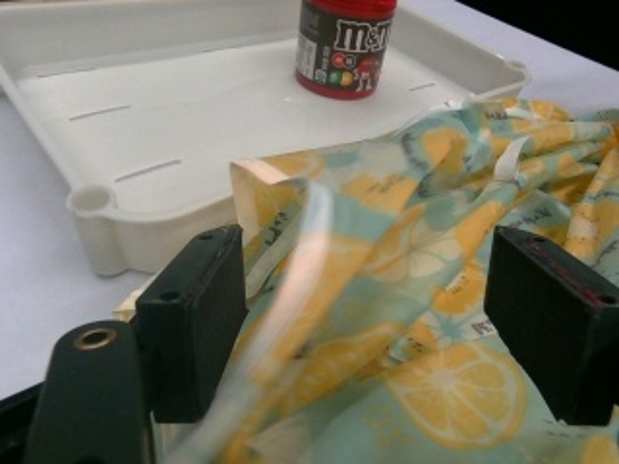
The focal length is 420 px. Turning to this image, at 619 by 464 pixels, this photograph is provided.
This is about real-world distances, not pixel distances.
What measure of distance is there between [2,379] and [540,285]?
0.165m

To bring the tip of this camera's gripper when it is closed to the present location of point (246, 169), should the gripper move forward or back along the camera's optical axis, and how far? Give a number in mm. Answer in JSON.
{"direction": "forward", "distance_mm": 27}

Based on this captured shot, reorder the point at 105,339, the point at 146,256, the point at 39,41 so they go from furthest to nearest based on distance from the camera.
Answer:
1. the point at 39,41
2. the point at 146,256
3. the point at 105,339

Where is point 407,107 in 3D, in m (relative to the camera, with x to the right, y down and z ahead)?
(0.075, -0.096, 0.318)

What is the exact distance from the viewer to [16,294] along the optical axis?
0.166 m

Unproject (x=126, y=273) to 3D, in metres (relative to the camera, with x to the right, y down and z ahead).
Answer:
(-0.077, 0.018, 0.180)

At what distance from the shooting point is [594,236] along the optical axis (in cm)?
21.3

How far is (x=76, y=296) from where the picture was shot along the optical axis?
0.169 metres

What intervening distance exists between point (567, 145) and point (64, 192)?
27.7cm

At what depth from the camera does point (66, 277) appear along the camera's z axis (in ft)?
0.572

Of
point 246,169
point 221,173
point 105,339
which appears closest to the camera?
point 105,339

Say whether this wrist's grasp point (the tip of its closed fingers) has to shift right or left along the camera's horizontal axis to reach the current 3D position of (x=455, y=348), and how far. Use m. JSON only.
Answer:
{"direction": "right", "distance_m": 0.041}

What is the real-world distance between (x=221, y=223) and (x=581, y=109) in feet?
1.198

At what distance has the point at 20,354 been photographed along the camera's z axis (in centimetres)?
15.0

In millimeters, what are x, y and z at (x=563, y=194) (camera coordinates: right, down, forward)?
(156, -23, 249)

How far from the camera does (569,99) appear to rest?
0.385 m

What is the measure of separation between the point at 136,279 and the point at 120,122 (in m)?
0.117

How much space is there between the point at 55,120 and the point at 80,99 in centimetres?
2.6

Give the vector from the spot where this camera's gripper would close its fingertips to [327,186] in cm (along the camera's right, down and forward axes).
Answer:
(-0.8, -2.3, 3.3)

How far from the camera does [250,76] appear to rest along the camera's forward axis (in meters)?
0.314

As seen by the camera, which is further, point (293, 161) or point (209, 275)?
point (293, 161)

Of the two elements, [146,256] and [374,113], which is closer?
[146,256]

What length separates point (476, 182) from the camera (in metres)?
0.202

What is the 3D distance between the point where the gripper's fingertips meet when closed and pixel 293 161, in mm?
52

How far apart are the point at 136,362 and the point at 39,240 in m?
0.154

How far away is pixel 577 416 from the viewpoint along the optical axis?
6.7cm

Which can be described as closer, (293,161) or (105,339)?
(105,339)
